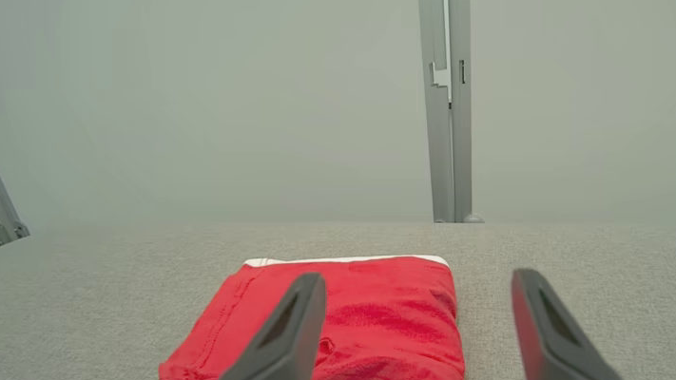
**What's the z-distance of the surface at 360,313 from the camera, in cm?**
28.5 cm

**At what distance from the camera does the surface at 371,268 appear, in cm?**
33.8 cm

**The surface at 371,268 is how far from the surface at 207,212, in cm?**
71.8 cm

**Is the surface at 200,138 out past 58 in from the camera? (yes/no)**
no

